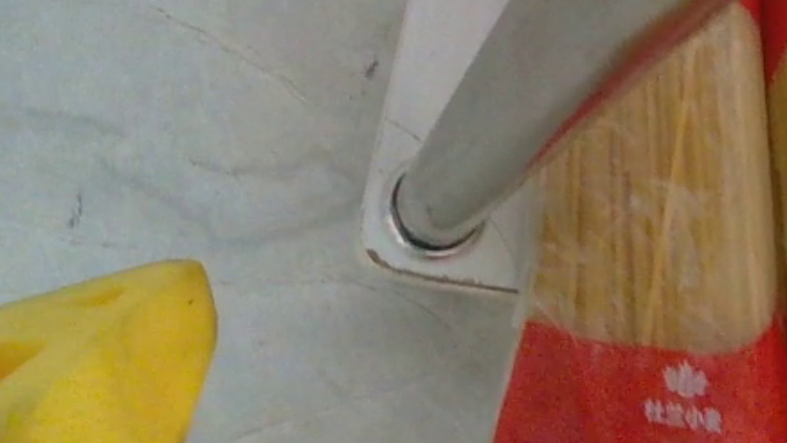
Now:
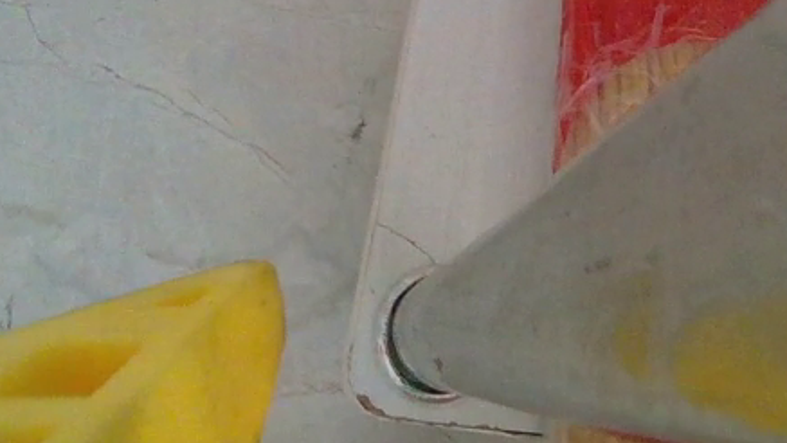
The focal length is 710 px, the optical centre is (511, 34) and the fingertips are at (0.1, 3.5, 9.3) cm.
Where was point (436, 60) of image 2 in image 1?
out of view
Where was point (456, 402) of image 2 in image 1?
[447, 259]
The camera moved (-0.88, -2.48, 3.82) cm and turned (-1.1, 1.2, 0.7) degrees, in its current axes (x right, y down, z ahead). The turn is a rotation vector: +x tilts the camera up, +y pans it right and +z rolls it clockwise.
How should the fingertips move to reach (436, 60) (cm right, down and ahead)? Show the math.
In image 1: out of view, so can't triangulate
Depth ≈ 19.9 cm
Right of the camera = (x − centre x) × depth ÷ focal length = (436 − 511) × 19.9 ÷ 710 = -2.1 cm
Down from the camera = (y − centre y) × depth ÷ focal length = (60 − 34) × 19.9 ÷ 710 = 0.7 cm
From the fingertips = (right, down, depth) − fingertips = (-2.1, 0.7, 19.9) − (0.1, 3.5, 9.3) = (-2.2, -2.8, 10.6) cm
Between the fingers? no
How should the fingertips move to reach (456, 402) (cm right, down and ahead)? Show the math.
In image 1: (447, 259)
Lens distortion: small
With the camera's turn undone = (447, 259) rotated by (1.1, -1.2, -0.7) degrees = (435, 245)
Shift in y = 245 − 402 = -157 px
Pixels from centre = 245 − 34 = 211 px
Depth = (focal length × move down − pixels from centre × move ahead) ÷ shift = (710 × (-2.48) − 211 × 3.82) ÷ (-157) = (-1760.8 − 806.02) ÷ (-157) = -2566.82 ÷ (-157) = 16.3 cm
Right of the camera = (x − centre x) × depth ÷ focal length = (456 − 511) × 16.3 ÷ 710 = -1.3 cm
Down from the camera = (y − centre y) × depth ÷ focal length = (402 − 34) × 16.3 ÷ 710 = 8.4 cm
From the fingertips = (right, down, depth) − fingertips = (-1.3, 8.4, 16.3) − (0.1, 3.5, 9.3) = (-1.4, 4.9, 7.0) cm
Between the fingers? no
